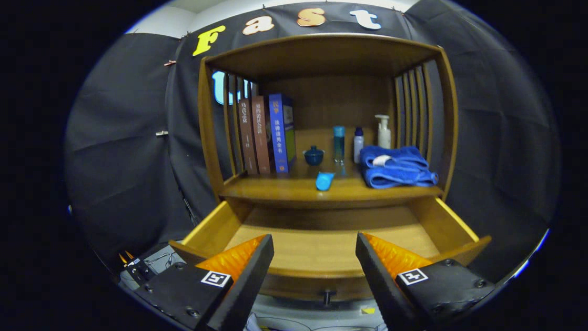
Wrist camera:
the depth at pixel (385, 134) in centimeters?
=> 51.0 centimeters.
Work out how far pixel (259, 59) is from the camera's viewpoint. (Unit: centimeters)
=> 36.2 centimeters.
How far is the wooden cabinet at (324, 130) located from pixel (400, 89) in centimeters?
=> 36.0 centimeters.
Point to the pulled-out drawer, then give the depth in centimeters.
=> (316, 249), 33.1 centimeters
